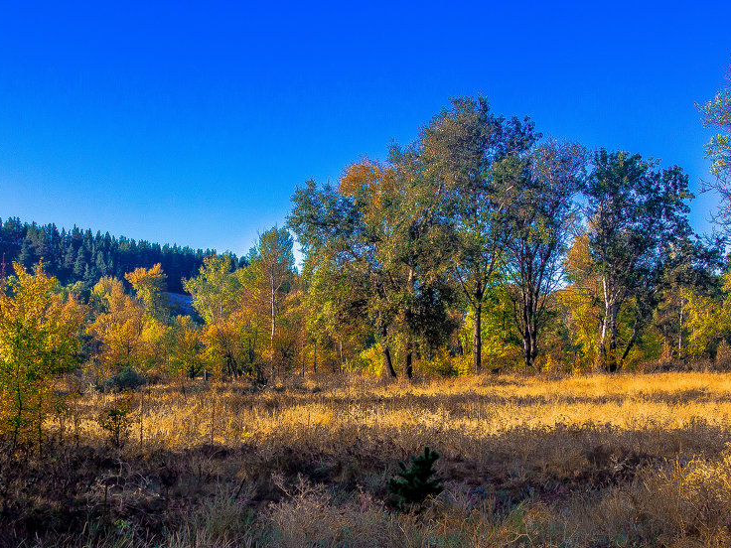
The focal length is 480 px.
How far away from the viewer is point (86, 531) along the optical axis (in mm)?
4906

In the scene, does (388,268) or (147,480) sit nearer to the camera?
(147,480)

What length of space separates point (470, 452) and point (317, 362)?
99.7ft

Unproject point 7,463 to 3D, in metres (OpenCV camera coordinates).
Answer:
(-5.15, 2.72, 6.38)

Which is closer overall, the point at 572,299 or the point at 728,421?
the point at 728,421

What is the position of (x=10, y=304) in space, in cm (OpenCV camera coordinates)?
(-574, 49, 717)

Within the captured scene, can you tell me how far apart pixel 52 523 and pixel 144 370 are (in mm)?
23277

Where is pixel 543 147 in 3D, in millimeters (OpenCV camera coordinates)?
(8041, -5838, 23238)

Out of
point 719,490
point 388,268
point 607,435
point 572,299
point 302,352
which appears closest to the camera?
point 719,490

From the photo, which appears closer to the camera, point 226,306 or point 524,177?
point 524,177

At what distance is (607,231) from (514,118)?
22.5 ft

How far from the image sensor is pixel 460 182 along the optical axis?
872 inches

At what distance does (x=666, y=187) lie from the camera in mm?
23649

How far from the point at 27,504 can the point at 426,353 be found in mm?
18040

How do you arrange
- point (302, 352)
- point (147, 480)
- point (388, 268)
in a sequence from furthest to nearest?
point (302, 352) > point (388, 268) > point (147, 480)

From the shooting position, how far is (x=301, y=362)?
3654cm

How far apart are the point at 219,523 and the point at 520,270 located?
22.3 metres

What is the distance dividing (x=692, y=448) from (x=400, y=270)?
555 inches

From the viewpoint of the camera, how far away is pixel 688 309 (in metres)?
39.1

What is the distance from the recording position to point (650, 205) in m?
23.4

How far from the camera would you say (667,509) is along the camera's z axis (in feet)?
16.8

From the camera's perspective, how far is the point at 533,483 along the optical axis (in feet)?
23.3

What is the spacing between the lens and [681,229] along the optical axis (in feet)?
77.8
